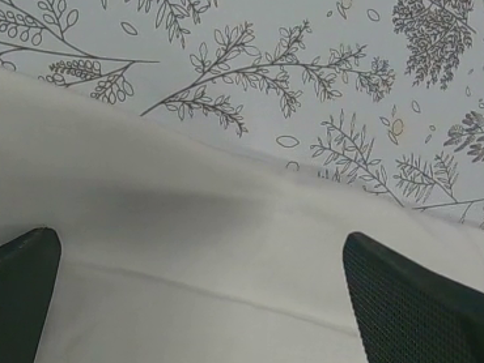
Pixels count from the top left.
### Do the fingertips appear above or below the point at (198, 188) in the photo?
The fingertips appear below the point at (198, 188) in the photo.

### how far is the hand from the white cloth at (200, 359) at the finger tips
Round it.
Close to 6 centimetres.

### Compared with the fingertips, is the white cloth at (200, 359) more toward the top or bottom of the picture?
The white cloth at (200, 359) is closer to the bottom edge than the fingertips.

